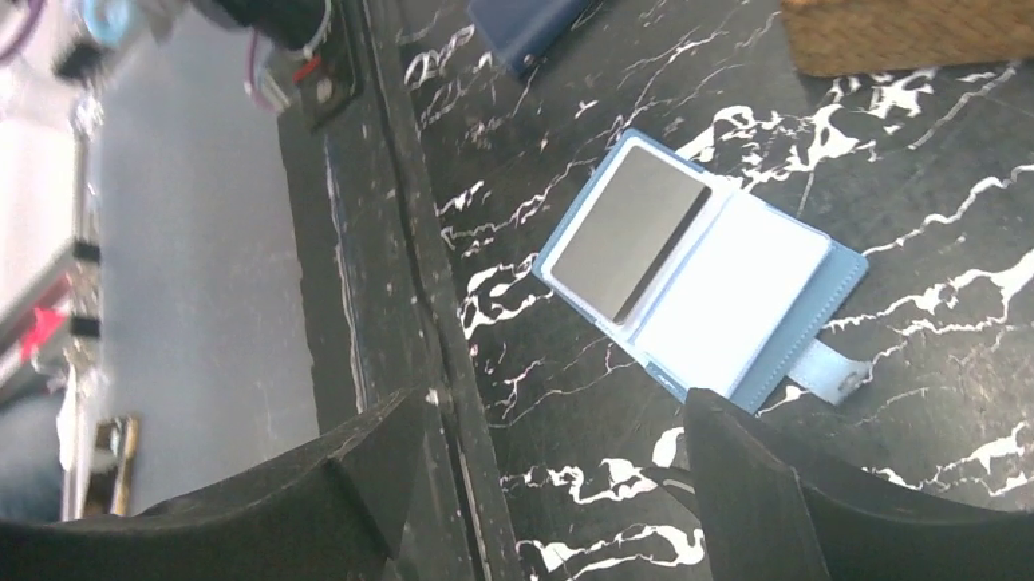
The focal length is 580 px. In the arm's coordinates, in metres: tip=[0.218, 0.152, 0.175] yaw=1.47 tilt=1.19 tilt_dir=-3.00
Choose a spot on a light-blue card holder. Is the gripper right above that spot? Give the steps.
Light-blue card holder: at (786, 351)
Where the gripper would land: (713, 432)
Offset right in the picture ≈ 0.041 m
Offset up in the picture ≈ 0.033 m
Picture right, in the arm's axes = (cos(yaw), sin(yaw)) = (cos(1.47), sin(1.47)) = (0.101, 0.995)
Picture up, in the arm's axes = (-sin(yaw), cos(yaw)) = (-0.995, 0.101)
Move = offset right · picture right + offset up · picture up = 0.041 · (0.101, 0.995) + 0.033 · (-0.995, 0.101) = (-0.029, 0.044) m
Goal = tip + move = (0.218, 0.152) + (-0.029, 0.044) = (0.189, 0.196) m
Length of the move = √((-0.029)² + 0.044²) = 0.053 m
Lined up (within 0.02 m)? 0.053 ≥ 0.02, so no
